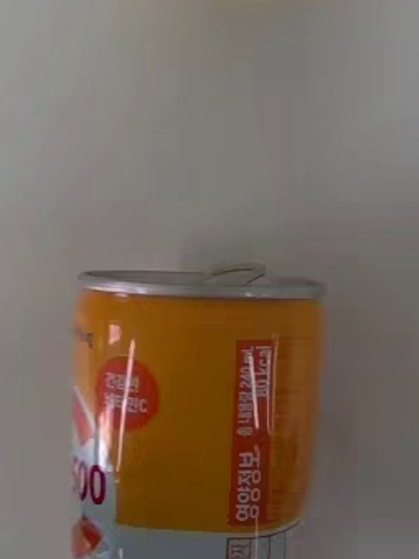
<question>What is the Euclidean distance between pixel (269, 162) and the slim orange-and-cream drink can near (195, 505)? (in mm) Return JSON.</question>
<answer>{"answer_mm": 85}</answer>
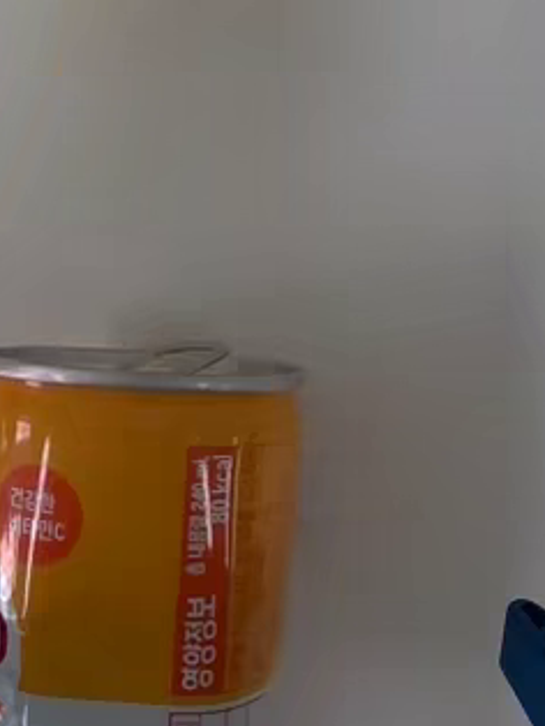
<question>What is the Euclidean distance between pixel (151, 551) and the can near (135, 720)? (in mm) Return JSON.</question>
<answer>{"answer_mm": 24}</answer>
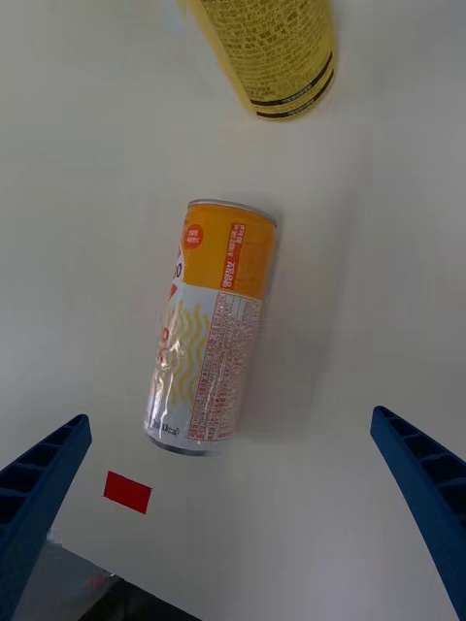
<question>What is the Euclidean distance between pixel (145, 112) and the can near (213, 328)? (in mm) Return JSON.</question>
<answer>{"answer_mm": 180}</answer>
